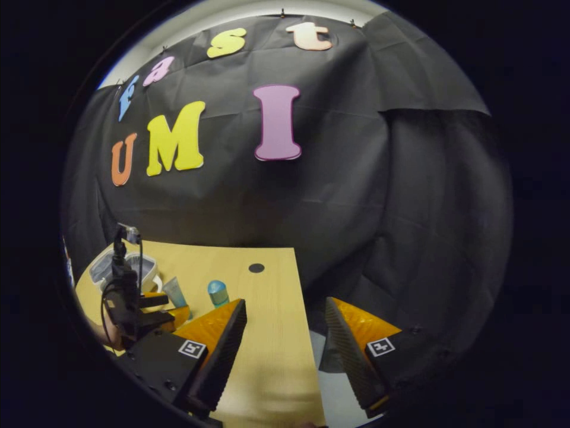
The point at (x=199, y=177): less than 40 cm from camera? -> No.
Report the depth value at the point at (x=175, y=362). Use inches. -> About 1.9 in.
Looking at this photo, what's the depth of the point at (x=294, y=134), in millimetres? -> About 680 mm.
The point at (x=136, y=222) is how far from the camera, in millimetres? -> About 769 mm.
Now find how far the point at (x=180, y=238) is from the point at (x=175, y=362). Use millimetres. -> About 882 mm.
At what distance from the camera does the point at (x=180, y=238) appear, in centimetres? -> About 81.0 cm.
